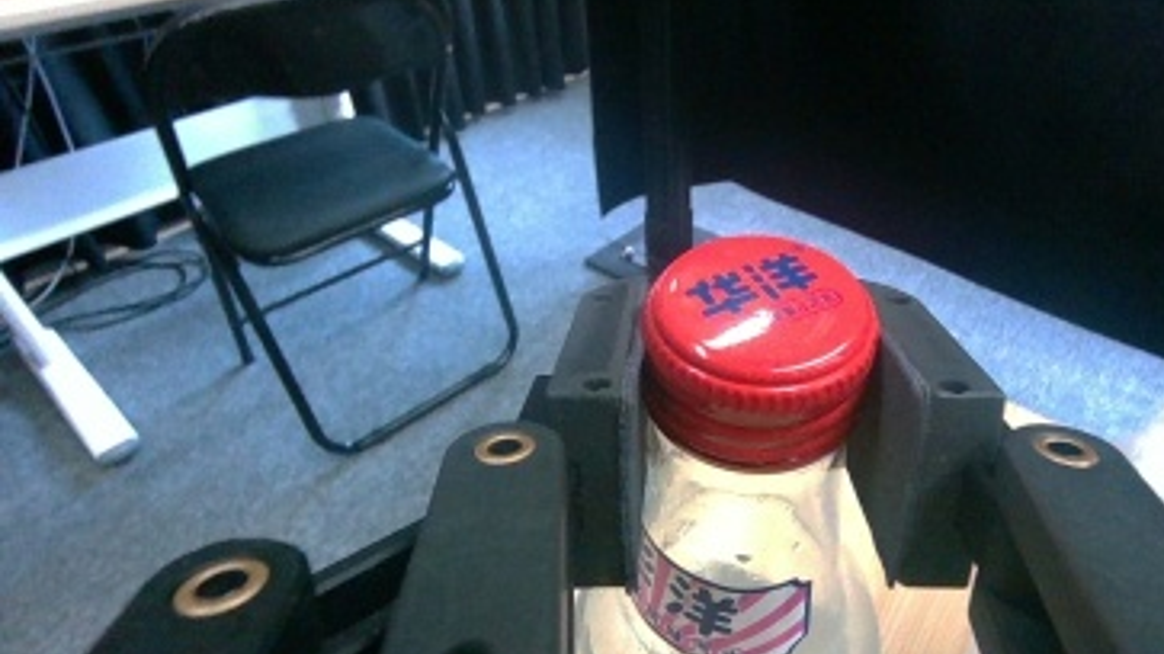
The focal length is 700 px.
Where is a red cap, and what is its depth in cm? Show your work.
Pixel: (758, 315)
Edge pixels: (649, 354), (873, 354)
Size in pixels = 873 − 649 = 224 px
True size ≈ 2.8 cm
Distance = focal length × true size / size in pixels = 700 × 2.8 / 224 = 8.7 cm
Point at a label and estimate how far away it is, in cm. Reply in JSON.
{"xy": [732, 626], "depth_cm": 9.6}
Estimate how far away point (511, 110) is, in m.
2.410
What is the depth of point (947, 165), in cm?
130.5
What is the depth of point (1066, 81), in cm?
110.4
